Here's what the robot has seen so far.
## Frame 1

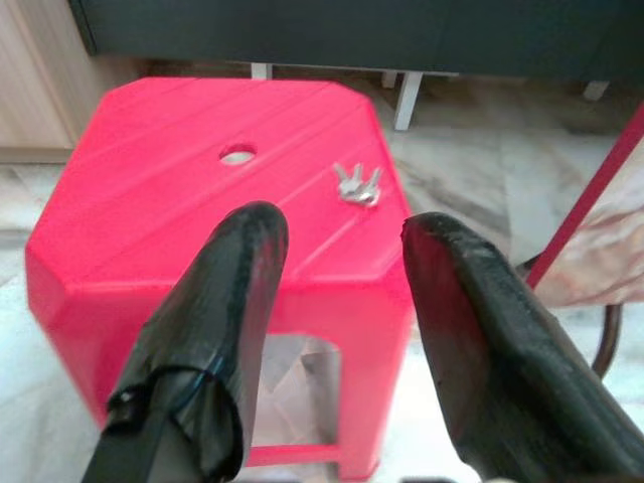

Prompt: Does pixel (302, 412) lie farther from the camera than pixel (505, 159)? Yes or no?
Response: No

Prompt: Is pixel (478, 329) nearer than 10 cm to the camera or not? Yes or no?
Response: Yes

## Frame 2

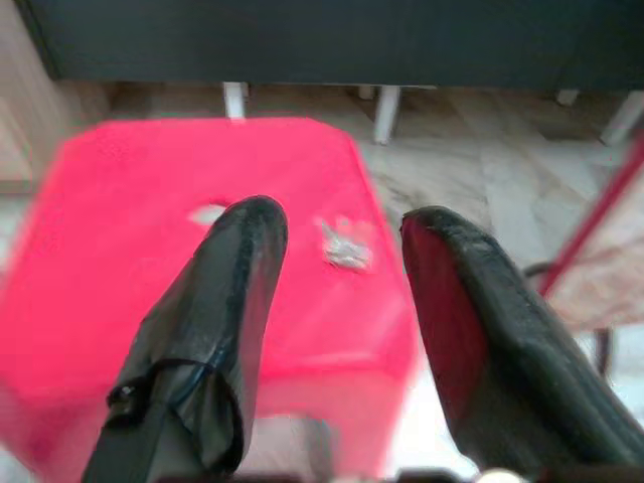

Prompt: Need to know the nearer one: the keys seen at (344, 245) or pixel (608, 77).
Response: keys seen at (344, 245)

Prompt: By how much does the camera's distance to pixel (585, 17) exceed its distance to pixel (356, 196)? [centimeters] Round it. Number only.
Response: 54

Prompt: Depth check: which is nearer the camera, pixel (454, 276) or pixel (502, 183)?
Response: pixel (454, 276)

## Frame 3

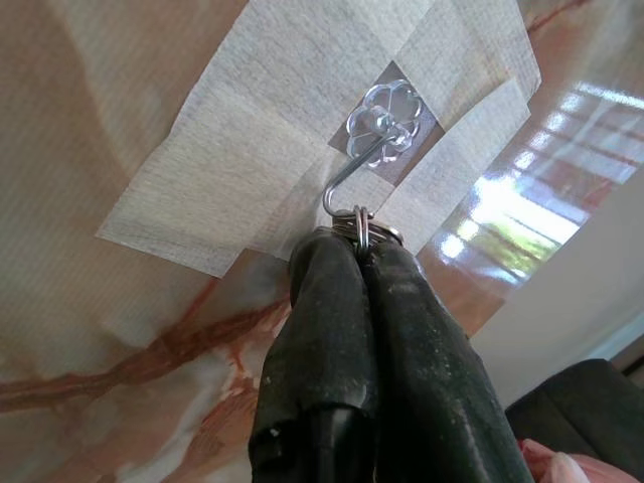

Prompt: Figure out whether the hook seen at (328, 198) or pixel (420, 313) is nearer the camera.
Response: pixel (420, 313)

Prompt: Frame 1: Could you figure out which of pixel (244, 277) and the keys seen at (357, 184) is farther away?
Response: keys seen at (357, 184)

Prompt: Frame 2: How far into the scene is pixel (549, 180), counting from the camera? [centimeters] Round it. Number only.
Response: 109

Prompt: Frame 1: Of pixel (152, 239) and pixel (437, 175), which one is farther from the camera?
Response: pixel (437, 175)

